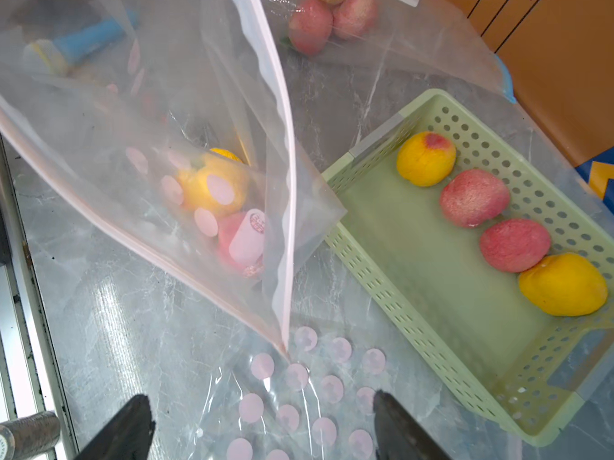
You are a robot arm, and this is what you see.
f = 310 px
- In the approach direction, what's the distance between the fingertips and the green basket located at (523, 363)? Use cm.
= 18.4
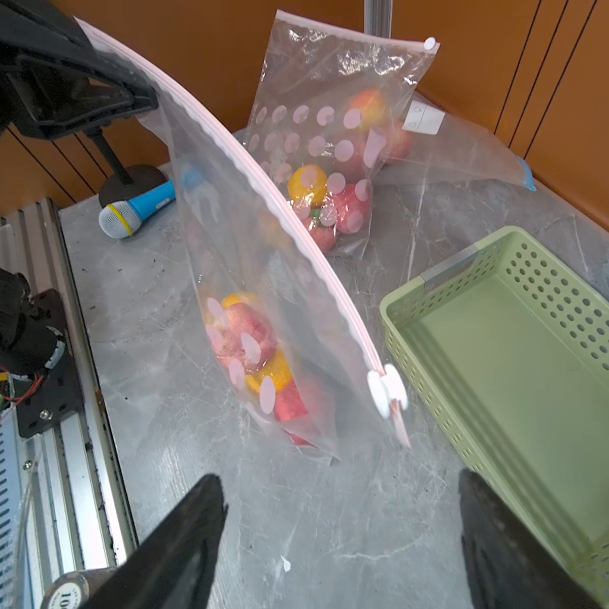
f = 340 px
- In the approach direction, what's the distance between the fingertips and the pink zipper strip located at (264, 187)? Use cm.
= 8.9
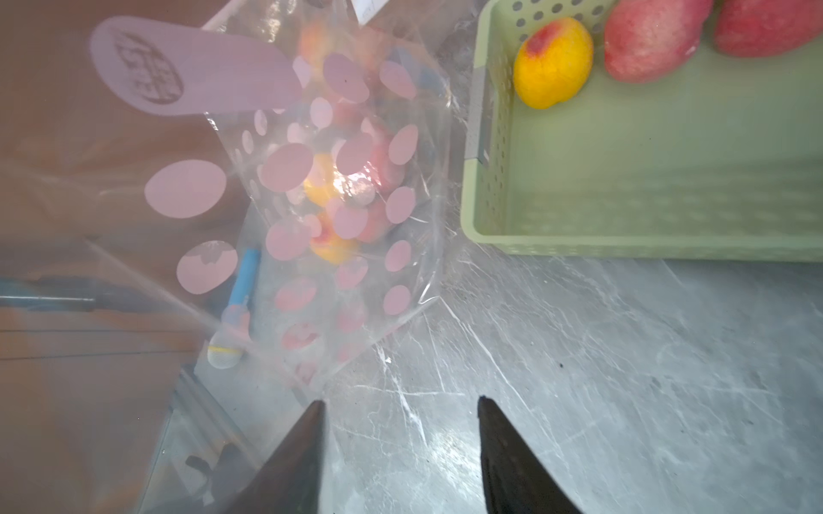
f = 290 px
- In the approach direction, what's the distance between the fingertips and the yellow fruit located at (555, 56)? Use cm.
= 21.9
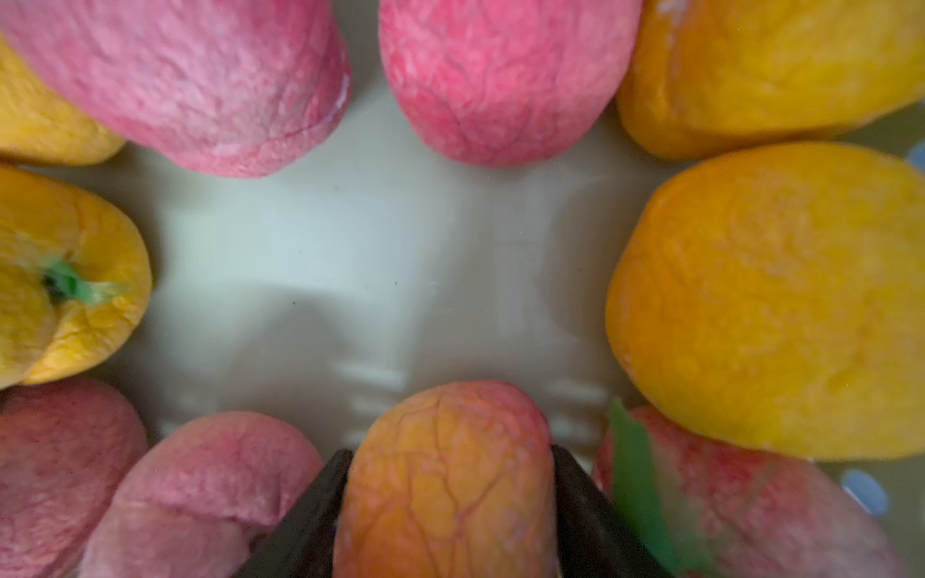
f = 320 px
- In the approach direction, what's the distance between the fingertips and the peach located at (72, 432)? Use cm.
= 0.5
